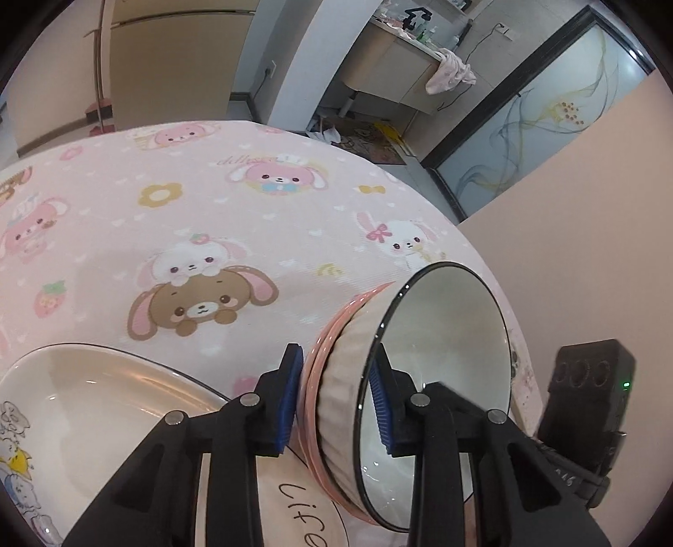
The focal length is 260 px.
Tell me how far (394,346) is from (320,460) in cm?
8.3

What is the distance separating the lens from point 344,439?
0.067 meters

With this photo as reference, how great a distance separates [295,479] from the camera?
87 millimetres

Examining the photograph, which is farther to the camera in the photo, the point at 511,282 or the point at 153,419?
the point at 511,282

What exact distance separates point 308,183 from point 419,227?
4.89 inches

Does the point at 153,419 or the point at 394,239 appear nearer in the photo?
the point at 153,419

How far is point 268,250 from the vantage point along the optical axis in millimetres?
175

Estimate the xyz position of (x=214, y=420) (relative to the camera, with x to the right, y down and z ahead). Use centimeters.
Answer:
(-3.8, 4.3, 6.6)

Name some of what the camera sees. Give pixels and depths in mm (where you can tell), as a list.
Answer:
- wide white plate (97, 395)
- pink bowl (319, 370): 89 mm
- lettered dish (303, 504)
- counter (211, 218): 164 mm
- ribbed cream bowl (421, 378): 155 mm

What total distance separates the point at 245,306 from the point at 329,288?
6.1 cm

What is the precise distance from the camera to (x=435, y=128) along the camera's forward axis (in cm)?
155.4

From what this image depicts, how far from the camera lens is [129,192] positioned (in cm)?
14.0

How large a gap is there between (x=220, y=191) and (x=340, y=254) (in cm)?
10.7

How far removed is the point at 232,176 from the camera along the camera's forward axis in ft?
0.605

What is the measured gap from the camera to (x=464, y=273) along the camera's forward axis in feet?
0.351

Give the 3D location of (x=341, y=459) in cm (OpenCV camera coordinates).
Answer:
(0.1, 5.5, 6.7)

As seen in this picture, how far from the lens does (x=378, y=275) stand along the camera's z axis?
20.8cm

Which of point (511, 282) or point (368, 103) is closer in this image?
point (511, 282)
